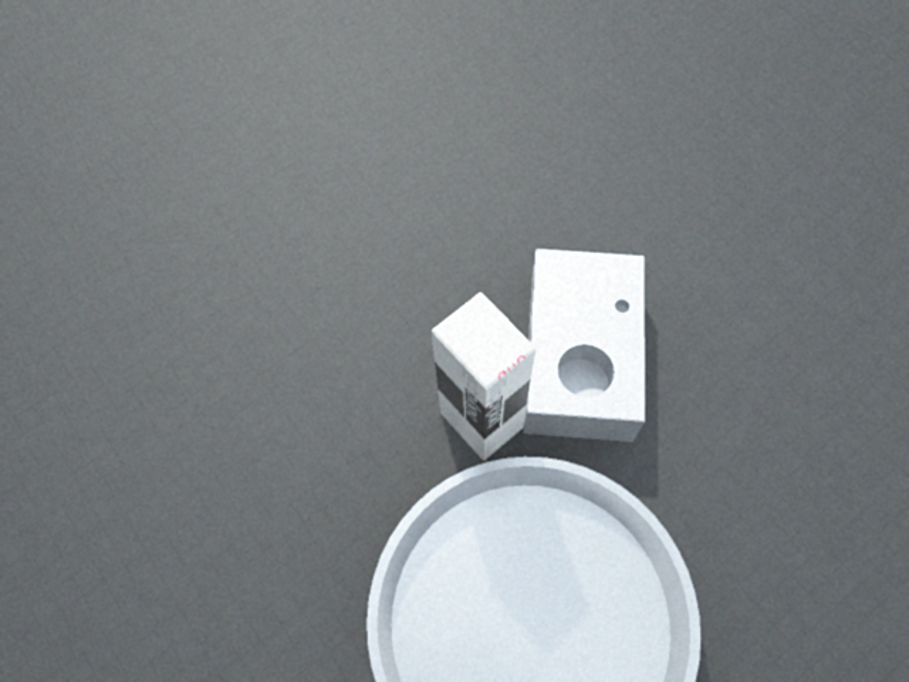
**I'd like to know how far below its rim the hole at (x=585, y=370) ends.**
0.6 in

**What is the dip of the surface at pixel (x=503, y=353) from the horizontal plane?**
0°

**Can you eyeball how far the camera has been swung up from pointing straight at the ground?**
24°

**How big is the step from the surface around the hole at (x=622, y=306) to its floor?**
0.2 in

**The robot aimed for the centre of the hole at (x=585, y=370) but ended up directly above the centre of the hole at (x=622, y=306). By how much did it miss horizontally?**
1.2 in

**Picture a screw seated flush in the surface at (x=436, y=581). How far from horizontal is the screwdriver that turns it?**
90°

